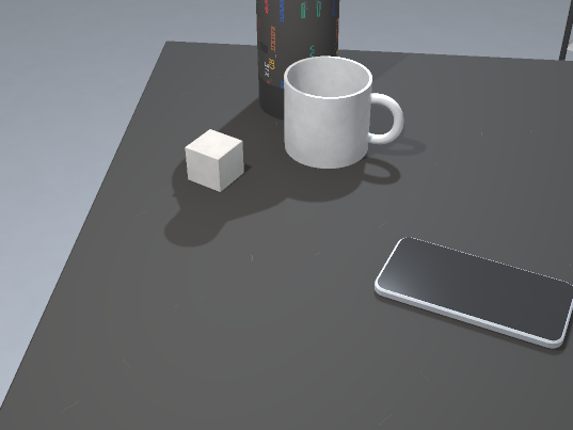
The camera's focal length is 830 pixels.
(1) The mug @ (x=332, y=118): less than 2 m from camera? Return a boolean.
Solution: True
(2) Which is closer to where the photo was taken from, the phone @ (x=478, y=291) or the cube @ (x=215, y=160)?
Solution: The phone.
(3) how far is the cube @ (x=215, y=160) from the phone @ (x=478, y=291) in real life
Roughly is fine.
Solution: 0.28 m.
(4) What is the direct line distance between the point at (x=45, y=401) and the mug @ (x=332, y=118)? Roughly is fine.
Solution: 0.37 m.
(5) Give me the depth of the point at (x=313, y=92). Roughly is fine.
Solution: 0.89 m.
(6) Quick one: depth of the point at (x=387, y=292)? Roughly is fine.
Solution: 0.69 m.
